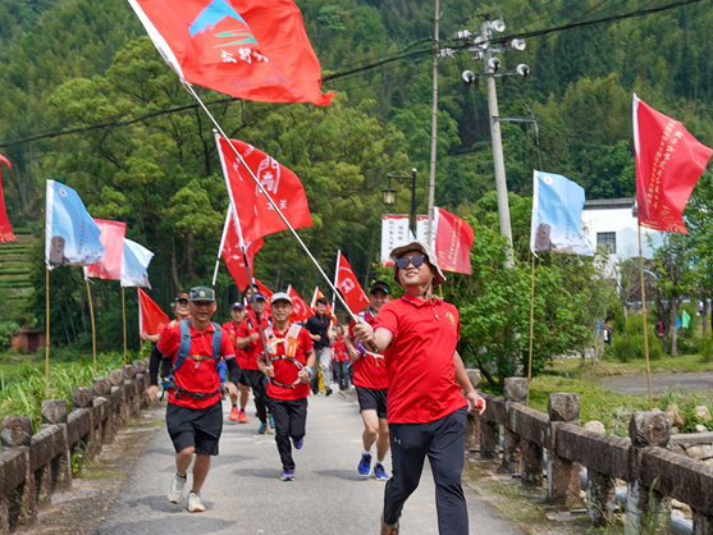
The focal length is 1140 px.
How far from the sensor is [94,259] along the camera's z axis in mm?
15478

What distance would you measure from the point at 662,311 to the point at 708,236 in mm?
3453

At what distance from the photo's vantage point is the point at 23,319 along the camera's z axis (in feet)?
231

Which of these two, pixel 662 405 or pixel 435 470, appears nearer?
pixel 435 470

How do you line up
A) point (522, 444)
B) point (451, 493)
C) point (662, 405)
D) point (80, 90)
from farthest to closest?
1. point (80, 90)
2. point (662, 405)
3. point (522, 444)
4. point (451, 493)

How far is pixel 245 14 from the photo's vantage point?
9.77 m

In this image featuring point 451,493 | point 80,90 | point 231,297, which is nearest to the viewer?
point 451,493

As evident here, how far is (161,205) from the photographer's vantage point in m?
51.6

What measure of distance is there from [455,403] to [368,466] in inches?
204

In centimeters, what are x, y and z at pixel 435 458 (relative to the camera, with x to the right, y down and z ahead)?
(48, 115, 683)

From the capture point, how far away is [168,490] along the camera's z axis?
36.2 ft

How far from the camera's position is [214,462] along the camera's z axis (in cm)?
1331

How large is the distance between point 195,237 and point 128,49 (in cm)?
886

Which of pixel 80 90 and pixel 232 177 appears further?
pixel 80 90

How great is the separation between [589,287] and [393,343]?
2631 centimetres

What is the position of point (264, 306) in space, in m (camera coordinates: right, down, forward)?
(-1.23, 0.52, 15.20)

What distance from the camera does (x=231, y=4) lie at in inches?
380

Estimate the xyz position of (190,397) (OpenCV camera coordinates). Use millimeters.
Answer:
(-1397, 1090, 9496)

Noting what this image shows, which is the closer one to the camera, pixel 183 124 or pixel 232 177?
pixel 232 177

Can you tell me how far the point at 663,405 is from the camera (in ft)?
59.7

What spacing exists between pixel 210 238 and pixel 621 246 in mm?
26501

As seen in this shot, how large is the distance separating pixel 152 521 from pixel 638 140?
5396 millimetres

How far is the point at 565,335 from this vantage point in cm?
1949
